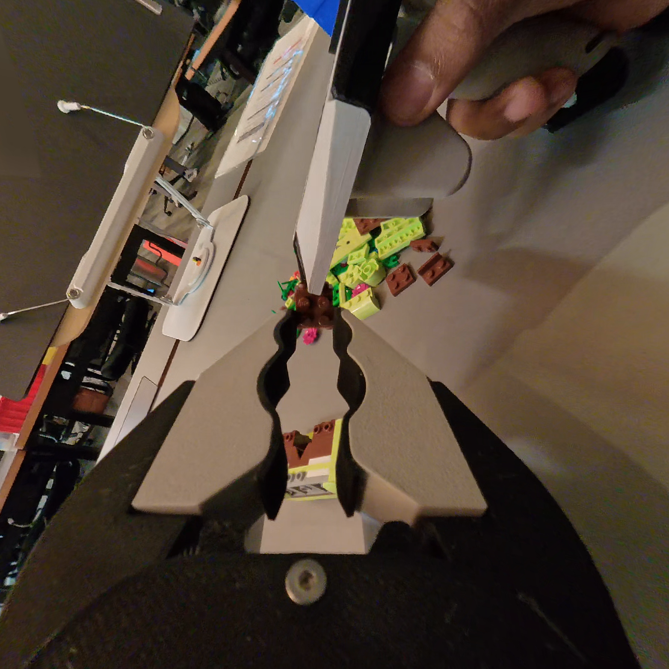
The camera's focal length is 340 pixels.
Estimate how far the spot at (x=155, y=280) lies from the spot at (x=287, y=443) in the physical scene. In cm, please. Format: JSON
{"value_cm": 404.9}
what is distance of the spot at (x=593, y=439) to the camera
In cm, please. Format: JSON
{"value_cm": 13.0}
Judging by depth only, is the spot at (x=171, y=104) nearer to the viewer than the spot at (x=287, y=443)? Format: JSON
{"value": false}
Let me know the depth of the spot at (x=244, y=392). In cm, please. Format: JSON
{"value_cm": 8.9}
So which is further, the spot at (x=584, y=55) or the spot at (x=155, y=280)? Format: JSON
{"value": "spot at (x=155, y=280)"}
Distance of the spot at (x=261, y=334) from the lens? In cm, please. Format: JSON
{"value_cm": 11.4}
